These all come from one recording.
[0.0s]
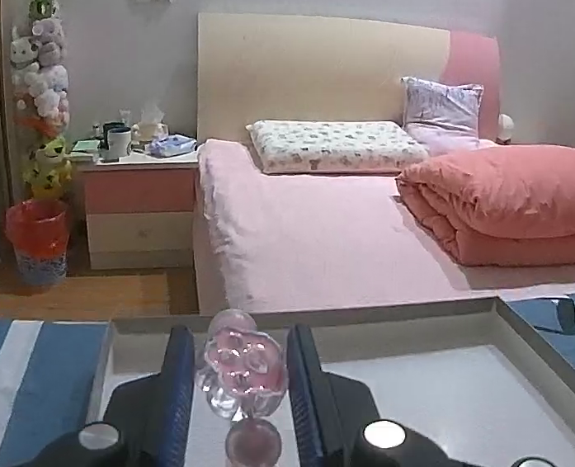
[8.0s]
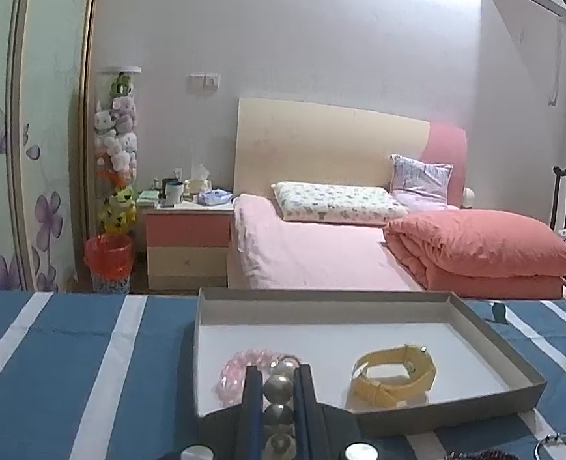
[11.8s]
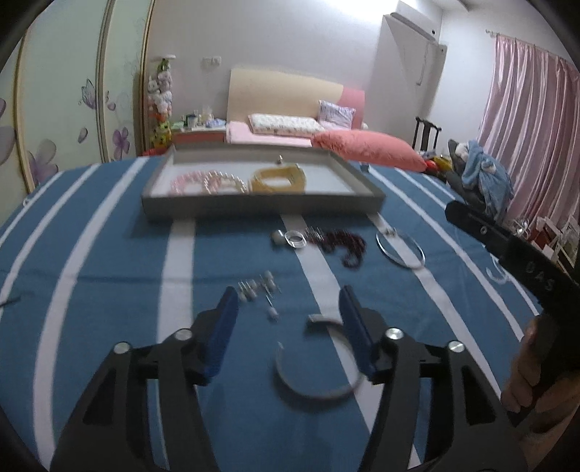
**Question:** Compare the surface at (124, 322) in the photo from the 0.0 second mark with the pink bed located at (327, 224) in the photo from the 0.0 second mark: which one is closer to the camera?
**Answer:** the surface at (124, 322) in the photo from the 0.0 second mark

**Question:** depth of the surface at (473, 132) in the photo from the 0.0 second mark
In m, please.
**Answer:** around 2.22 metres

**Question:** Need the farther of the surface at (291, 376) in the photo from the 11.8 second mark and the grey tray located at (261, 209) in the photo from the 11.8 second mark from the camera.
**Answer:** the grey tray located at (261, 209) in the photo from the 11.8 second mark

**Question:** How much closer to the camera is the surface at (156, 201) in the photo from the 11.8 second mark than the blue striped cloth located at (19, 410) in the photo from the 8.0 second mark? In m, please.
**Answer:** 0.04 metres

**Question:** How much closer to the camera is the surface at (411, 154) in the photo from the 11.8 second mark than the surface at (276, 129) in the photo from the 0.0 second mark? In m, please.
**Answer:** 0.75 metres

